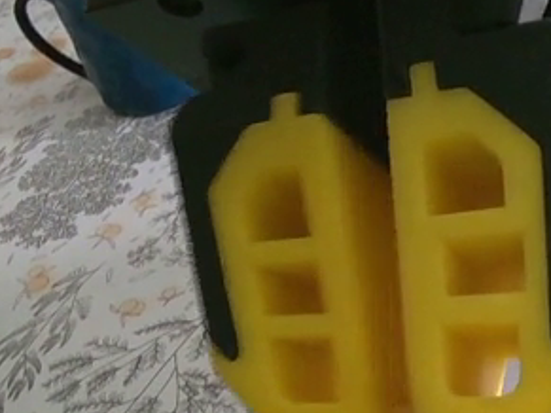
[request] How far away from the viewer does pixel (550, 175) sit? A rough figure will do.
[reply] 9 centimetres
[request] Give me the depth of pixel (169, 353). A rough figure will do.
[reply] 34 centimetres
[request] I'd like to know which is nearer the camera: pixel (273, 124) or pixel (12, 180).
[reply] pixel (273, 124)
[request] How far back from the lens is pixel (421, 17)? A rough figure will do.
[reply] 9 centimetres
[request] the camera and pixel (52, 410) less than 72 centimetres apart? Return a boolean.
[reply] true
